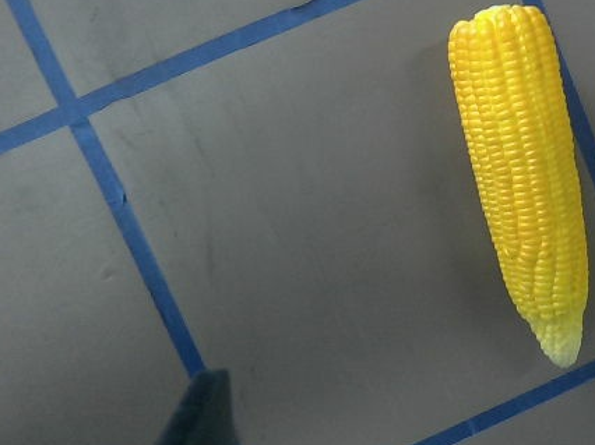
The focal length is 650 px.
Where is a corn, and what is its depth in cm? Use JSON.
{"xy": [503, 56], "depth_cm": 30.6}
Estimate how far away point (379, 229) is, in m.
0.350
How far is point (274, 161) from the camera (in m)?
0.343
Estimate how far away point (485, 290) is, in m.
0.357
